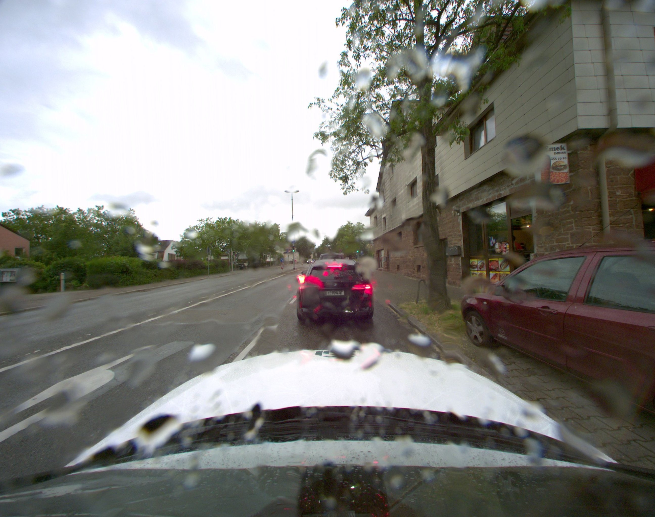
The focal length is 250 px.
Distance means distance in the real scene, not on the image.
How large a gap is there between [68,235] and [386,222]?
144 ft

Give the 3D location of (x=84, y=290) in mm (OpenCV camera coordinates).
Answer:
(-16048, 2129, 15882)

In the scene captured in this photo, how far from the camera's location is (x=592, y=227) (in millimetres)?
5263

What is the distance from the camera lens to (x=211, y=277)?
25.3m

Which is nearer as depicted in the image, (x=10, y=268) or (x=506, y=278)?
(x=506, y=278)

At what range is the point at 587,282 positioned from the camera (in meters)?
2.30

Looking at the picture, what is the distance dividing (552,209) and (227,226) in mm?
60033

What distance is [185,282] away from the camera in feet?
65.4

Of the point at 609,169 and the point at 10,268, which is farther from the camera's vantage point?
the point at 10,268

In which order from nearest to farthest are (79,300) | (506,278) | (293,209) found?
(506,278) → (79,300) → (293,209)

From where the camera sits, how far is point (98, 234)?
4827 centimetres

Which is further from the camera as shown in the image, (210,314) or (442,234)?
(442,234)

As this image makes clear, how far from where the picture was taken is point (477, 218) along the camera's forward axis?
30.3 ft

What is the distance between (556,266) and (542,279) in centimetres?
30

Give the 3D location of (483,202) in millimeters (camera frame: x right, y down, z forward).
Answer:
(5198, -1865, 8418)

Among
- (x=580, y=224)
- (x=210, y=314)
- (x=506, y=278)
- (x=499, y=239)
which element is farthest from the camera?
(x=499, y=239)

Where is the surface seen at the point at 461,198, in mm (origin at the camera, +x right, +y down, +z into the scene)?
(5133, -2309, 9715)

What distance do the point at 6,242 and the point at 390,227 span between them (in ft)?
165

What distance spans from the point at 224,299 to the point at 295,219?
76.8ft

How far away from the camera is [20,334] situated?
5.52 meters

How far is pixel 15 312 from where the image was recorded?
908cm

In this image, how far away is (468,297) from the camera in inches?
155

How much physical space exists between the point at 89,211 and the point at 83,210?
3.10ft
